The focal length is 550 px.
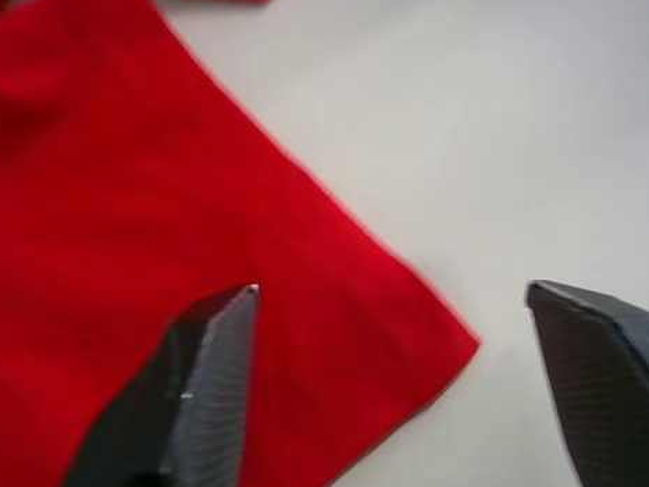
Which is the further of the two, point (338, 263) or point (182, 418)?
point (338, 263)

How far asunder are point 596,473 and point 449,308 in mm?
46

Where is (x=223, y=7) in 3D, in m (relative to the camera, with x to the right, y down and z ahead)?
(-0.030, -0.071, 0.165)

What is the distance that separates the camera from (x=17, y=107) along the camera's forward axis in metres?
0.15

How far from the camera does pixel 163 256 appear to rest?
0.13 metres

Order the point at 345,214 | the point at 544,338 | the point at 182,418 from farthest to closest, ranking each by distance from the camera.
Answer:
the point at 345,214
the point at 544,338
the point at 182,418

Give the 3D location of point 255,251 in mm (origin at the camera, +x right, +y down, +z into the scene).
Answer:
(-16, 2, 123)

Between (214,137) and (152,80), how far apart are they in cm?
3.0

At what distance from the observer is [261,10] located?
6.49 inches

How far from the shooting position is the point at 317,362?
0.11 m

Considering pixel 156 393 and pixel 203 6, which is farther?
pixel 203 6

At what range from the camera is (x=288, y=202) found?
0.13 metres

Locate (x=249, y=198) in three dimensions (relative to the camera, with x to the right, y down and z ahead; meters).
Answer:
(-0.018, -0.011, 0.131)

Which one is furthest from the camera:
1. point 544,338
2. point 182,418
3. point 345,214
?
point 345,214

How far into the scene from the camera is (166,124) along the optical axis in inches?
5.81

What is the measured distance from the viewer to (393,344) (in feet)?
0.36

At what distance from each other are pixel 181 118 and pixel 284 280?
58 millimetres

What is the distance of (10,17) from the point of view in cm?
16.0

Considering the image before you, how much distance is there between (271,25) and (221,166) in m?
0.05

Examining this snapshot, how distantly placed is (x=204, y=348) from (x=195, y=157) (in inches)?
3.18

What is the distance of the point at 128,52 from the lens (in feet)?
0.52

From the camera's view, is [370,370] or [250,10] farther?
[250,10]

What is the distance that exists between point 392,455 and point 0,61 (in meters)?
0.14
